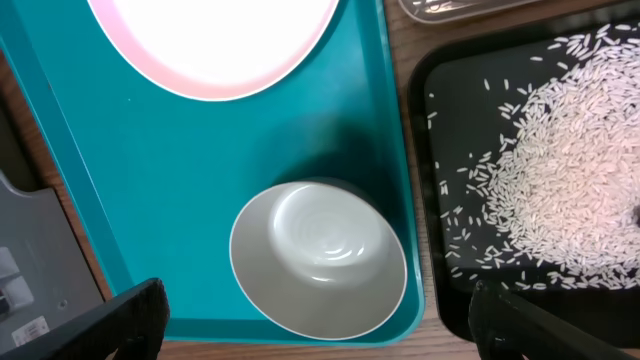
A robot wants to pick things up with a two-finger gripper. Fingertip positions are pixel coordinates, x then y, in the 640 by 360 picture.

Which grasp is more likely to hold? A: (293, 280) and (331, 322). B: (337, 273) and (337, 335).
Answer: B

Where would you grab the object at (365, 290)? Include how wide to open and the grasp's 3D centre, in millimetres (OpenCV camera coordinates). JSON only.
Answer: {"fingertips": [[369, 256], [425, 261]], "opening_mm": 38, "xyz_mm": [56, 56, 227]}

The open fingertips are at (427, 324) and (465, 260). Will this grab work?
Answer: Yes

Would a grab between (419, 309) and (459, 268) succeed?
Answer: Yes

